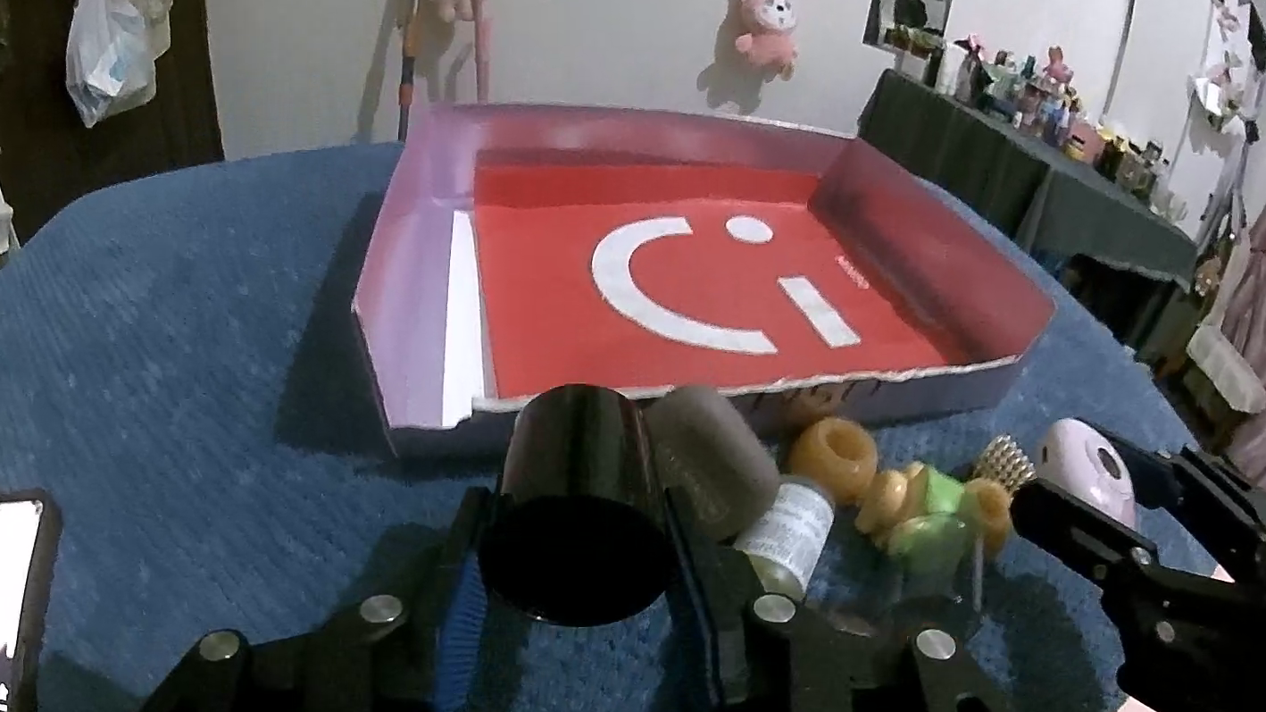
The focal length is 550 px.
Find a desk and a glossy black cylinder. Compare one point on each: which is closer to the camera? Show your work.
Desk: at (176, 330), depth ≈ 23.7 cm
Glossy black cylinder: at (580, 517), depth ≈ 9.5 cm
Compare the depths: 9.5 < 23.7
Closer to the camera: glossy black cylinder
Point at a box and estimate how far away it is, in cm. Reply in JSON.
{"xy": [936, 239], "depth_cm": 28.6}
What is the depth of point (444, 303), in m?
0.268
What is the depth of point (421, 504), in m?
0.181
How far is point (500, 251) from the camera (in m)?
0.308
